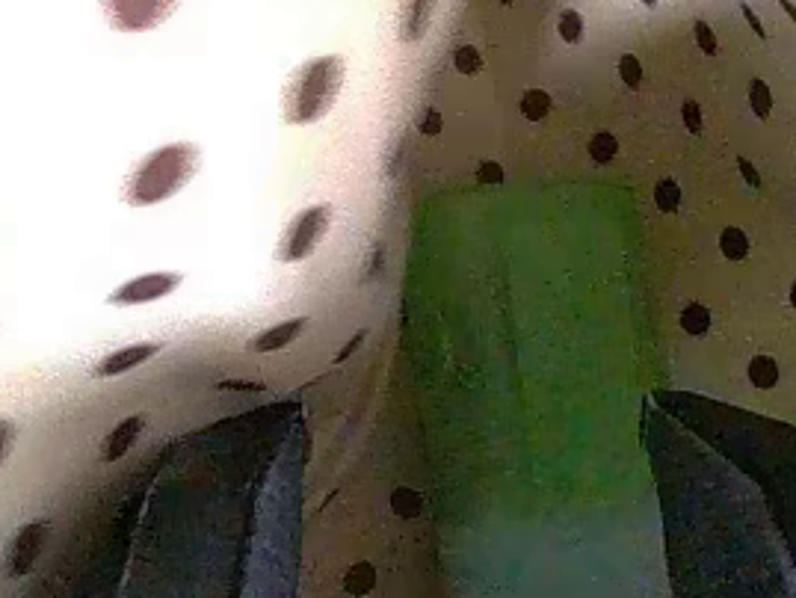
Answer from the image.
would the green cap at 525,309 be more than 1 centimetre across yes
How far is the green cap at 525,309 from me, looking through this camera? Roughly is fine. 12 centimetres
